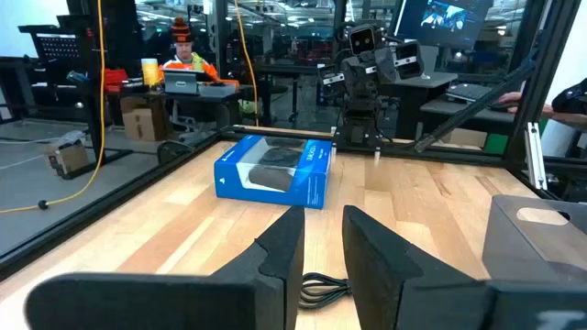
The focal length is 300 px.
How much space is there between your fingertips and the blue box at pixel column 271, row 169? Tell me briefly.
37.8 cm.

